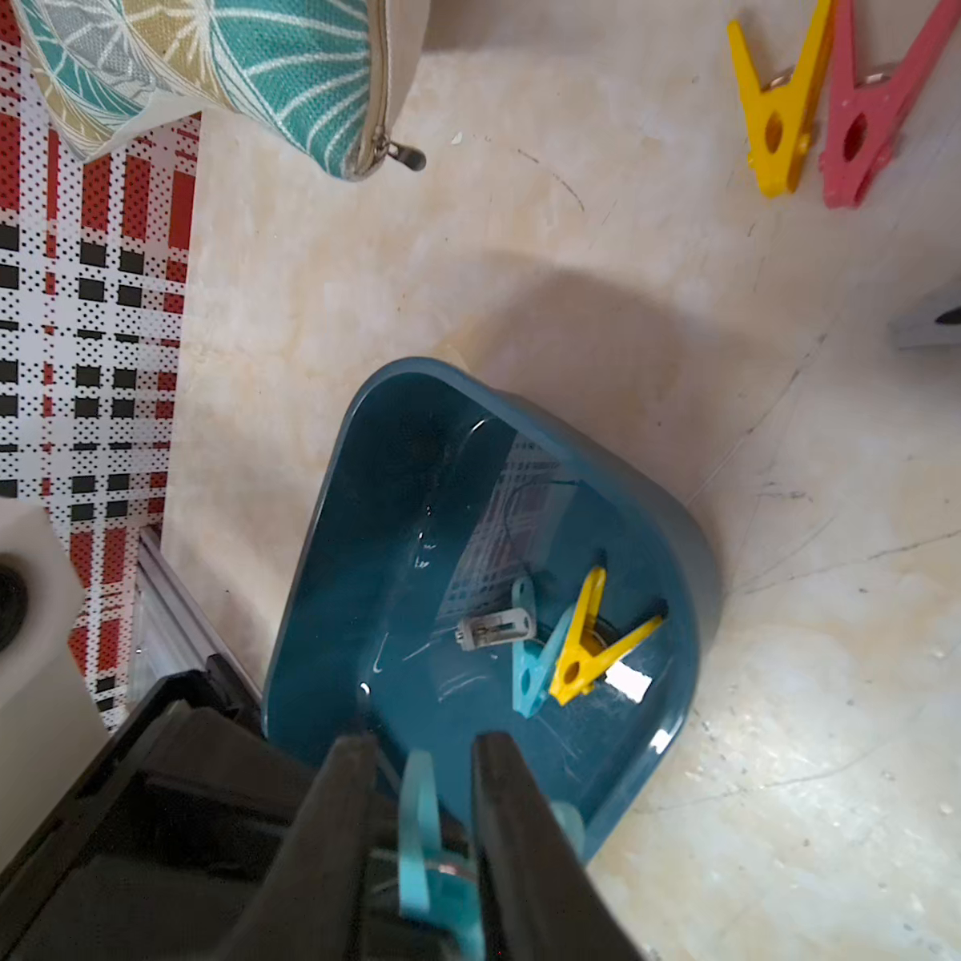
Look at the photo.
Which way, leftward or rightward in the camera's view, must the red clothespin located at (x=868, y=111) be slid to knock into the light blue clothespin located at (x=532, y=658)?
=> leftward
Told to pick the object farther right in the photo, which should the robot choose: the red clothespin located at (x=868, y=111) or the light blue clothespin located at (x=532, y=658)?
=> the red clothespin
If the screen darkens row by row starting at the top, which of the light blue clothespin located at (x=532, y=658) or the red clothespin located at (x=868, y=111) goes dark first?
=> the red clothespin
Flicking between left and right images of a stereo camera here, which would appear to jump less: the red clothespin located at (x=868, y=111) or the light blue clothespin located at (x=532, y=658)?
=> the light blue clothespin
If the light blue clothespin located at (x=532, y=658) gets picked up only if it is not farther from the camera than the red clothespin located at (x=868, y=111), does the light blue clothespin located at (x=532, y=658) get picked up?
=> no
